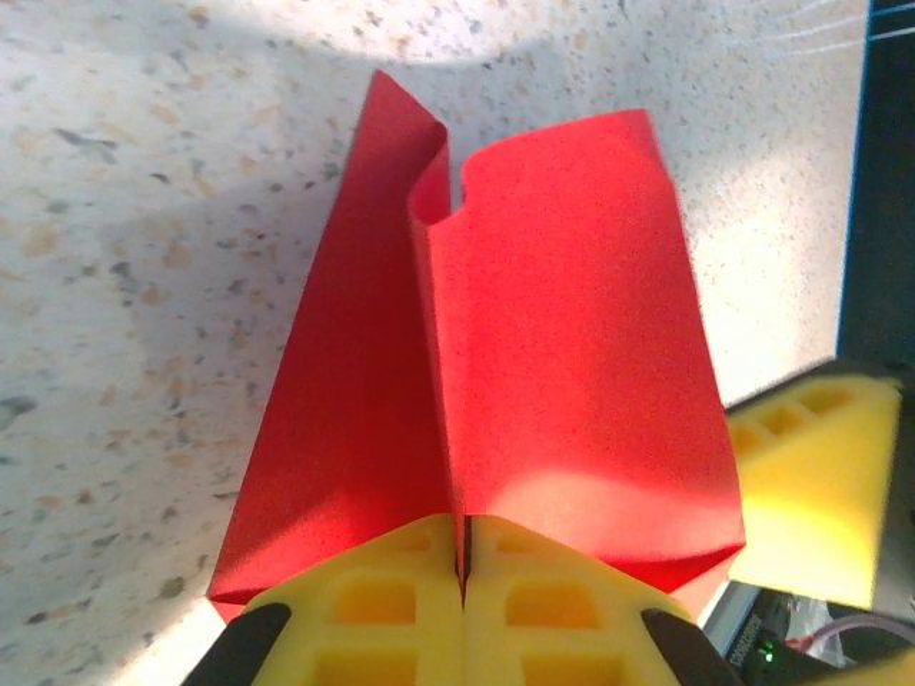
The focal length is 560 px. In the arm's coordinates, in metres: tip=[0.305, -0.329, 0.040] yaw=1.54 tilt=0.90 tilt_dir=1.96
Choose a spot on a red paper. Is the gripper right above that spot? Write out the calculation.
Red paper: at (496, 356)
Where the gripper would land: (393, 514)
Error right in the image ~ 0.027 m
Error up in the image ~ 0.028 m
Image right, in the arm's axes = (cos(yaw), sin(yaw)) = (cos(1.54), sin(1.54)) = (0.031, 1.000)
Image up, in the arm's axes = (-sin(yaw), cos(yaw)) = (-1.000, 0.031)
Move = error right * image right + error up * image up = 0.027 * (0.031, 1.000) + 0.028 * (-1.000, 0.031) = (-0.027, 0.028) m
Goal = tip + move = (0.305, -0.329) + (-0.027, 0.028) = (0.278, -0.301) m
Length of the move = sqrt((-0.027)**2 + 0.028**2) = 0.039 m
Lined up (within 0.02 m)? 0.039 >= 0.02, so no
